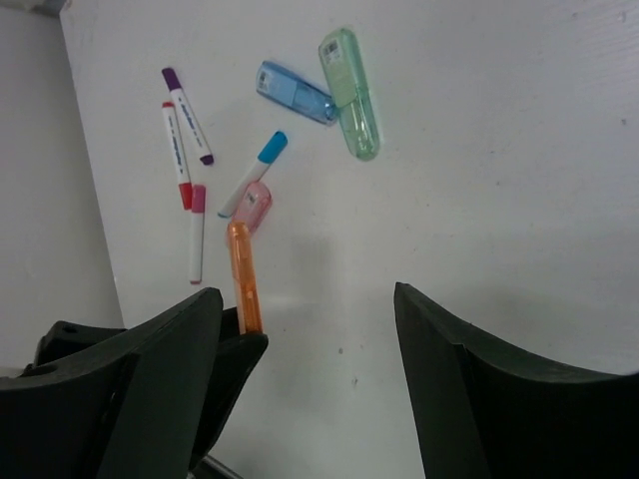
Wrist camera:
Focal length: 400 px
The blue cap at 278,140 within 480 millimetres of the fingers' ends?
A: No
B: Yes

B

